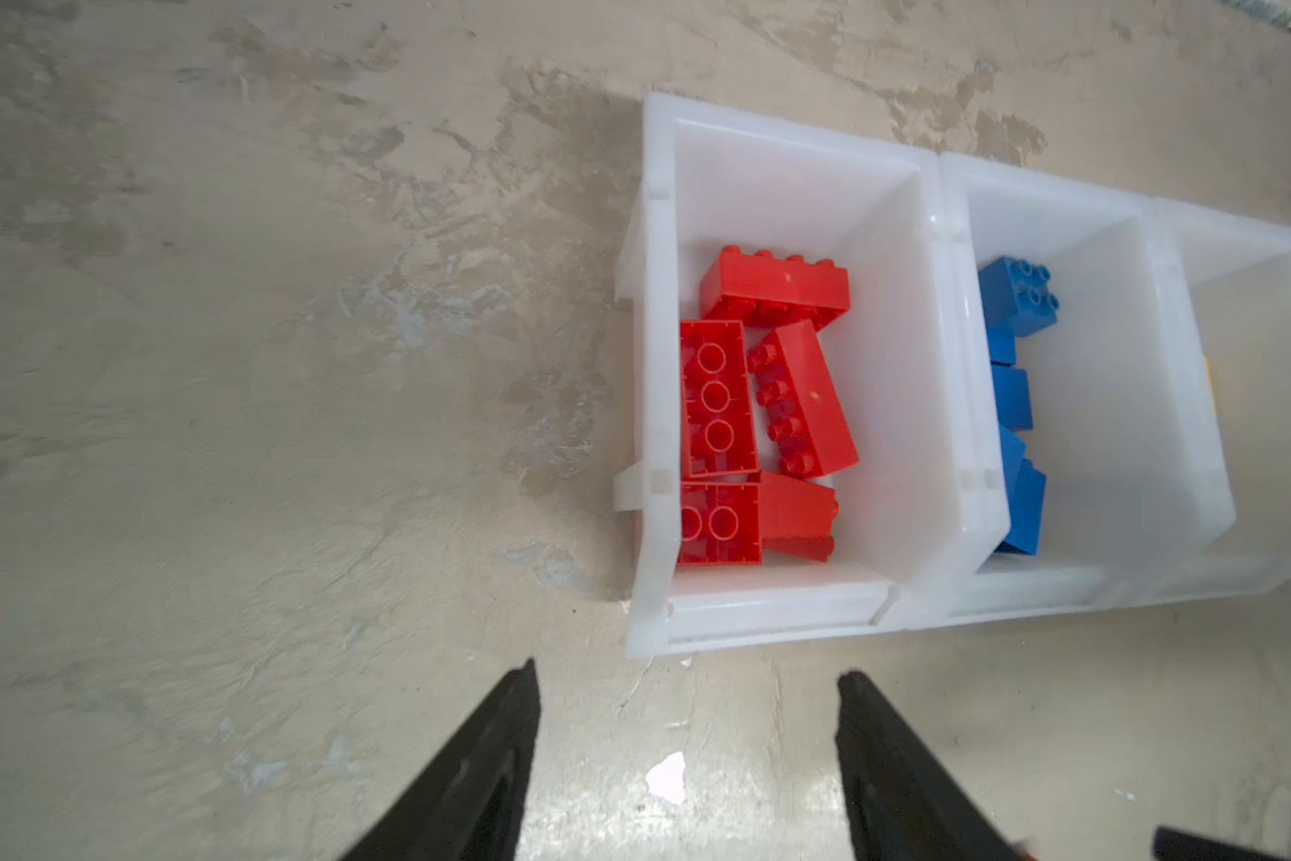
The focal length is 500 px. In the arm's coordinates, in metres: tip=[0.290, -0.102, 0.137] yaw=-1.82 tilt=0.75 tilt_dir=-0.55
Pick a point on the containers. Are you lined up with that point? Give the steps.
Containers: at (780, 603)
Going straight down, the gripper lands at: (605, 622)
Offset right in the picture ~ 0.058 m
Offset up in the picture ~ 0.010 m
Picture right, in the arm's axes = (cos(yaw), sin(yaw)) = (cos(-1.82), sin(-1.82)) = (-0.247, -0.969)
Picture up, in the arm's axes = (-sin(yaw), cos(yaw)) = (0.969, -0.247)
Move = offset right * picture right + offset up * picture up = 0.058 * (-0.247, -0.969) + 0.010 * (0.969, -0.247) = (-0.005, -0.059) m
Goal = tip + move = (0.290, -0.102) + (-0.005, -0.059) = (0.285, -0.161) m
Length of the move = sqrt((-0.005)**2 + (-0.059)**2) = 0.059 m
Lined up (within 0.02 m)? 0.059 >= 0.02, so no
